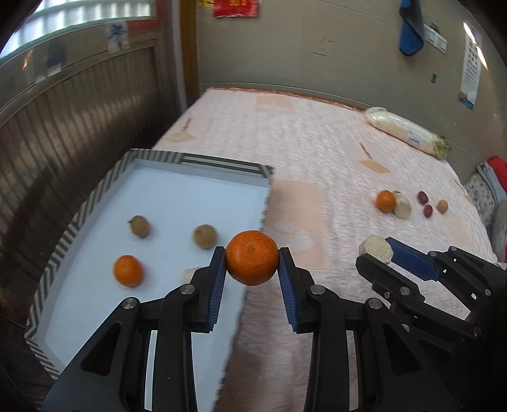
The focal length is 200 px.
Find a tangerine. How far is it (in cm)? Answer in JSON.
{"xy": [252, 256], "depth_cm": 10.7}
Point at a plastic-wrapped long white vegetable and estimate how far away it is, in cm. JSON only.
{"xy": [409, 132], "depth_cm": 38.7}
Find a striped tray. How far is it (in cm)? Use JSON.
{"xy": [182, 192], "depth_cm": 24.9}
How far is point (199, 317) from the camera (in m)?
0.068
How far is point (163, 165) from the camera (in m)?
0.267
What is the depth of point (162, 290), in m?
0.166
